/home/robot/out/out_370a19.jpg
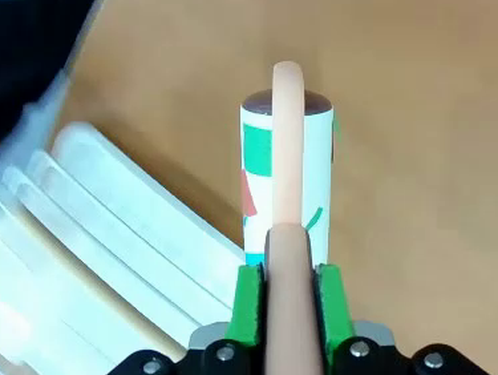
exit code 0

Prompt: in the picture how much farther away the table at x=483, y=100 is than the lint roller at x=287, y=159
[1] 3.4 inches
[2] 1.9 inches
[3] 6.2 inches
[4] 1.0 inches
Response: 3

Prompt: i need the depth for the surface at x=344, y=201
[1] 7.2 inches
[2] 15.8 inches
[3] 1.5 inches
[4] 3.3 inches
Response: 2

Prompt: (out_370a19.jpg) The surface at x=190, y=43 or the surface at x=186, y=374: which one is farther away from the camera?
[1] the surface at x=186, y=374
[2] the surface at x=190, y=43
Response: 2

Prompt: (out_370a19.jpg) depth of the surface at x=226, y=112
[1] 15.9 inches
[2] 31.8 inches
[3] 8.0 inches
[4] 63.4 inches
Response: 1

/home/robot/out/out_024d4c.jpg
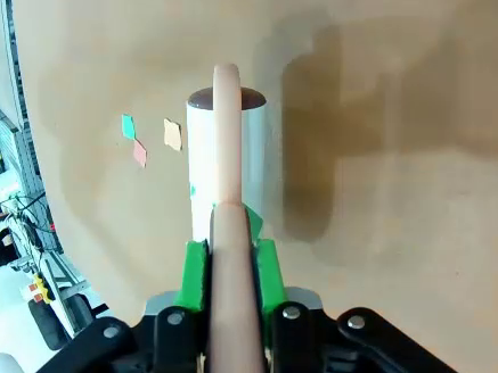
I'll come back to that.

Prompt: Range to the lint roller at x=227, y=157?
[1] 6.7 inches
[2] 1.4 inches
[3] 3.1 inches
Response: 1

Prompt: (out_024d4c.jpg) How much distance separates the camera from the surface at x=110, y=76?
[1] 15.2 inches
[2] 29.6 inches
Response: 1

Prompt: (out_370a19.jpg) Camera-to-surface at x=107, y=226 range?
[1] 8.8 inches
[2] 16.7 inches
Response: 2

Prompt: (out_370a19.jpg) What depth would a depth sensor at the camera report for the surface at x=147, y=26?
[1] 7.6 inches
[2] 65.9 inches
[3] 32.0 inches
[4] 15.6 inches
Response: 4

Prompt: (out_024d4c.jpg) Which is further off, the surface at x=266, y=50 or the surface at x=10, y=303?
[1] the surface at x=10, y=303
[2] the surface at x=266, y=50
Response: 1

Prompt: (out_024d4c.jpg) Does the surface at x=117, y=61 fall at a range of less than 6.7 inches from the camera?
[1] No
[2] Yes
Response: 1

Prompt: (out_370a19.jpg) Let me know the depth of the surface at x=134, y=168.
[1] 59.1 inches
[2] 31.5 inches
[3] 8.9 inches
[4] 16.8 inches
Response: 4

